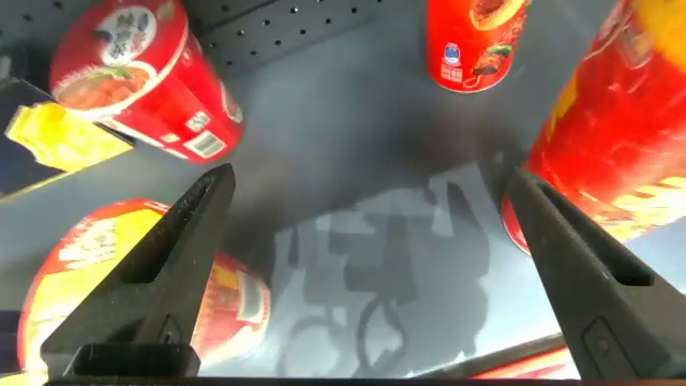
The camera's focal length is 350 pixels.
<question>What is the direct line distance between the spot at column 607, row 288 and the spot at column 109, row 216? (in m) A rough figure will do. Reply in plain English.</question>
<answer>The distance separating the spot at column 607, row 288 and the spot at column 109, row 216 is roughly 0.20 m.</answer>
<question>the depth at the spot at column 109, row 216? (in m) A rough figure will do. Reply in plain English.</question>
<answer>From the look of it, the spot at column 109, row 216 is 0.18 m from the camera.</answer>
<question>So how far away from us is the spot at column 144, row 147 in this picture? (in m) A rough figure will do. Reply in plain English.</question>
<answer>In camera coordinates, the spot at column 144, row 147 has a depth of 0.33 m.</answer>
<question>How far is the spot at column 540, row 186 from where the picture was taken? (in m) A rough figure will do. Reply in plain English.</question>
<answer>The distance from the camera to the spot at column 540, row 186 is 0.11 m.</answer>
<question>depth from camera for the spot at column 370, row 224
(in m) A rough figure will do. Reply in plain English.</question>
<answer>The spot at column 370, row 224 is at a depth of 0.26 m.</answer>
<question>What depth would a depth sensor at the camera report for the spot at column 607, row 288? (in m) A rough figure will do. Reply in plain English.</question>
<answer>The distance from the camera to the spot at column 607, row 288 is 0.08 m.</answer>
